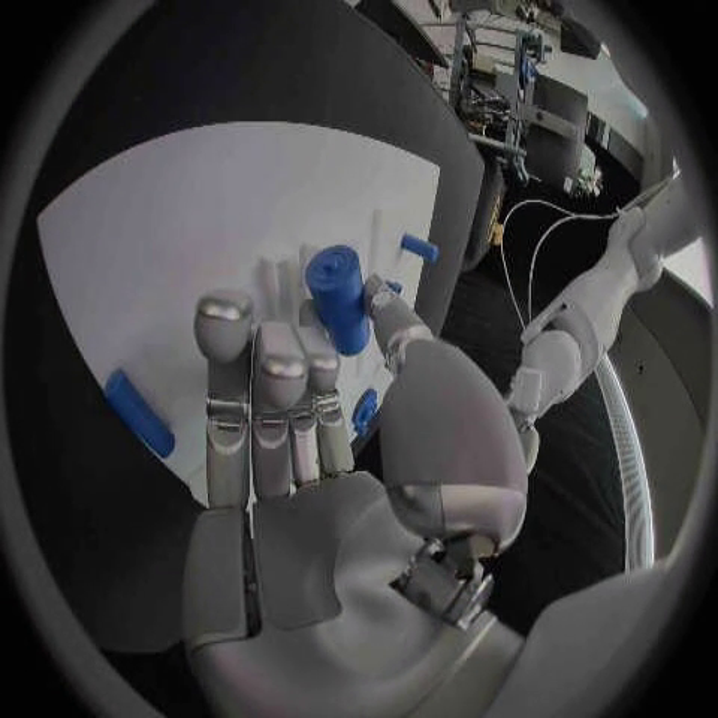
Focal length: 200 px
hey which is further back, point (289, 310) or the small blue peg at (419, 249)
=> the small blue peg at (419, 249)
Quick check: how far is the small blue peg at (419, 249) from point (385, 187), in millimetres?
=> 67 millimetres
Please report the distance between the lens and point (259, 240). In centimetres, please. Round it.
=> 10 centimetres
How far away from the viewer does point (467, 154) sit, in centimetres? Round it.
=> 29 centimetres
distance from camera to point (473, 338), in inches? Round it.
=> 59 inches
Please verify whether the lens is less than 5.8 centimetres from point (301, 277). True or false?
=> false
